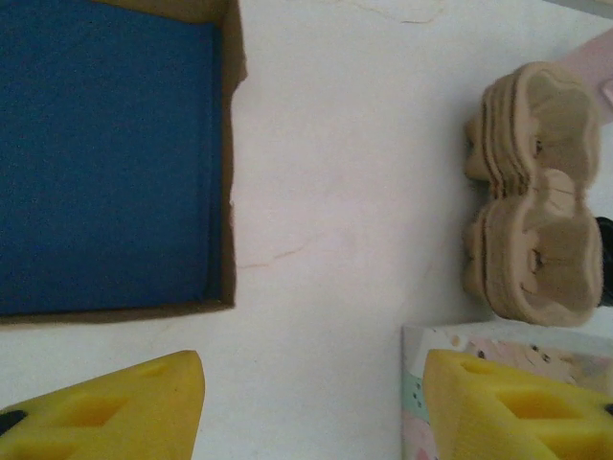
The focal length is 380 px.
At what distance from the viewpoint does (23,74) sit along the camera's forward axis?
0.229 m

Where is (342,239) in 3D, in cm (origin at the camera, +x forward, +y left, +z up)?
(30.7, -2.9, -0.8)

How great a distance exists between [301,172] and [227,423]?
18.9 cm

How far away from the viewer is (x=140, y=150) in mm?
249

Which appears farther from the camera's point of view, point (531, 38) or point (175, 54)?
point (531, 38)

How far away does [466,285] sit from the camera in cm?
33.7

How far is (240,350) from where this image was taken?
26.6cm

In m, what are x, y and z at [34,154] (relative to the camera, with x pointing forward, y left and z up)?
(0.227, 0.166, 0.045)

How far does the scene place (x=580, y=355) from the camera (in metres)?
0.185

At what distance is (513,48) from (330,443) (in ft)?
1.451

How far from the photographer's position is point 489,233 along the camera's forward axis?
0.299m

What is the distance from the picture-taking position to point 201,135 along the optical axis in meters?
0.265

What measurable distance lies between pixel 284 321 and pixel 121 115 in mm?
182

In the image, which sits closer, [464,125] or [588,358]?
[588,358]

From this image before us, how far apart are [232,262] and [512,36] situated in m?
0.411

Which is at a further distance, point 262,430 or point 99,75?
point 262,430

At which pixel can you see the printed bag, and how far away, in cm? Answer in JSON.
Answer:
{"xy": [413, 393], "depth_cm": 29.2}

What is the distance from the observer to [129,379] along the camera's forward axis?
75mm
